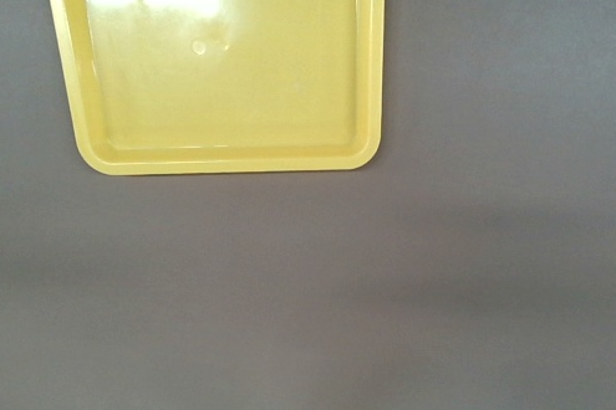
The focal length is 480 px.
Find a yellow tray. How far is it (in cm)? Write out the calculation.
Pixel: (219, 63)
Opposite edges: (62, 66), (382, 66)
Size in the image = 382 - 62 = 320 px
Actual size ~ 33.3 cm
Depth = focal length * actual size / size in the image = 480 * 33.3 / 320 = 49.9 cm
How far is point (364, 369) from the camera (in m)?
0.665
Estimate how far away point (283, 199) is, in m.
0.580
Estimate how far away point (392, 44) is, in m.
0.523
